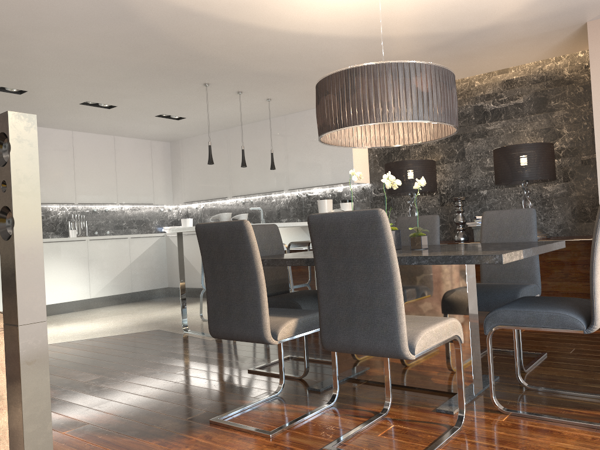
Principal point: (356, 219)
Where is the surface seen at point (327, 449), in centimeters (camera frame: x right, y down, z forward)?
(-12, 92, 208)

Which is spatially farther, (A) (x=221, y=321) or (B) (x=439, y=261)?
(A) (x=221, y=321)

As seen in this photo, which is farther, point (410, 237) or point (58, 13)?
point (58, 13)

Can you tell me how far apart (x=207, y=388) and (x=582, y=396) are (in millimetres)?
2065

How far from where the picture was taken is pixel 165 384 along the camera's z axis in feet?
10.5

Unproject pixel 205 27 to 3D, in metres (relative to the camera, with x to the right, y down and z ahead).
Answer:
(-1.15, -1.47, 3.95)

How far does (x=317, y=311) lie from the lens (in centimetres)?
260

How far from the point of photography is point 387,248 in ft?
6.15

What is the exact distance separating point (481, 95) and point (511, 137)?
24.1 inches

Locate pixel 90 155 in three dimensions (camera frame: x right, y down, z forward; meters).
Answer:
(-3.84, -0.93, 7.43)

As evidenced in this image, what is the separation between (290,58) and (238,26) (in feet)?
2.82

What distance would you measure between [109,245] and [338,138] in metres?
5.59

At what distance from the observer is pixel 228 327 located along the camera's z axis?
7.88 ft

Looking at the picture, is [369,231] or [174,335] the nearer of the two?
[369,231]

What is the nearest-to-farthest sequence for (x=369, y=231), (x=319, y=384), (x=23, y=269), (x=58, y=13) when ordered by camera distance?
(x=23, y=269), (x=369, y=231), (x=319, y=384), (x=58, y=13)

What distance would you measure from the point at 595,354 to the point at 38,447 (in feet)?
10.1

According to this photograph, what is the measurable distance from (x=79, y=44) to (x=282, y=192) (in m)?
3.54

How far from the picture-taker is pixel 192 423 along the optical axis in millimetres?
2499

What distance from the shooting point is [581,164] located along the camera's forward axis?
5.24 m

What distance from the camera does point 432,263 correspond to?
2222 millimetres

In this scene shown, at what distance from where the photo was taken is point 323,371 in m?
3.27

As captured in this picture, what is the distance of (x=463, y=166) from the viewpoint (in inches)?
235

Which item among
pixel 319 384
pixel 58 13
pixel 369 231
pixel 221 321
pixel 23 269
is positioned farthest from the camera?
pixel 58 13
